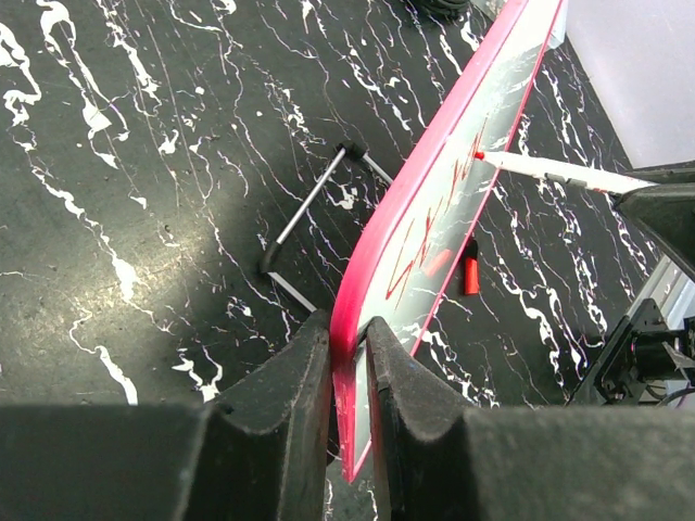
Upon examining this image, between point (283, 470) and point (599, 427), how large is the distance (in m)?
0.033

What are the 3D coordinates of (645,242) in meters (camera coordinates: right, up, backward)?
(0.449, 0.027, -0.693)

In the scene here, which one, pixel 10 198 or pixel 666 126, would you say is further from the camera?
pixel 666 126

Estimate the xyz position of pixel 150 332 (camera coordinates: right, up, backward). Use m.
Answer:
(-0.127, -0.047, -0.304)

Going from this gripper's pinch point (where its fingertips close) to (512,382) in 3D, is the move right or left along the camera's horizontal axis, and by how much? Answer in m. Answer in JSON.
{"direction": "right", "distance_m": 0.168}

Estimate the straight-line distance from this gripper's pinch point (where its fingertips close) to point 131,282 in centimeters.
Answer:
20.9

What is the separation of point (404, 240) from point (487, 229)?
15.56 inches

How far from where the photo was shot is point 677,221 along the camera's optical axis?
0.773 ft

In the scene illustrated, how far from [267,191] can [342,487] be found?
234 millimetres

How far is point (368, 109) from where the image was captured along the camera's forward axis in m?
0.448

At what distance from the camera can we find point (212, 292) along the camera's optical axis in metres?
0.331

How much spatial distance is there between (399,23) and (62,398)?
460 millimetres

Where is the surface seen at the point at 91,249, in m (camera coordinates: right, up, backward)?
(-0.161, 0.007, -0.296)

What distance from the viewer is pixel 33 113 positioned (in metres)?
0.295

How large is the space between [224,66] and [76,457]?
39.1cm

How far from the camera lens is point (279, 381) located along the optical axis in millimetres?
89

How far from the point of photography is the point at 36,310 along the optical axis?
0.898 feet

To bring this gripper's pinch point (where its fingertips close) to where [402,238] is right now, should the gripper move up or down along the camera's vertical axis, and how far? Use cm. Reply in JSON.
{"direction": "up", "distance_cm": 2.5}

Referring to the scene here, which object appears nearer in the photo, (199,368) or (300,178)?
(199,368)

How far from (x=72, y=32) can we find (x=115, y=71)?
3.5 cm

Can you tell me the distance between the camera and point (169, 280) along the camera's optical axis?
0.318m

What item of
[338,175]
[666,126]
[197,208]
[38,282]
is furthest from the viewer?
[666,126]

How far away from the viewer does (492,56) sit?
0.488 feet

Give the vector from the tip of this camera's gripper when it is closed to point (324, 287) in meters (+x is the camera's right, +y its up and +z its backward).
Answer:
(-0.019, -0.002, -0.232)

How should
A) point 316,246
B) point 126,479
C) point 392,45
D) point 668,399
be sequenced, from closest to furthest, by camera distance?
point 126,479 → point 316,246 → point 392,45 → point 668,399

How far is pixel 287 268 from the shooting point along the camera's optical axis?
1.201 feet

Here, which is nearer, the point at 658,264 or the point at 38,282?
the point at 38,282
